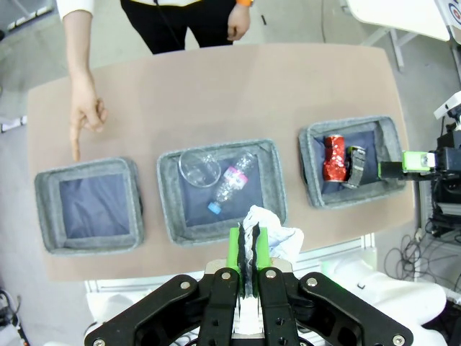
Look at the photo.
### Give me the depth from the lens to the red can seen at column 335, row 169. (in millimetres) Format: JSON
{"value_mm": 643}

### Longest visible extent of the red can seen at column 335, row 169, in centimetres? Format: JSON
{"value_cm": 12}

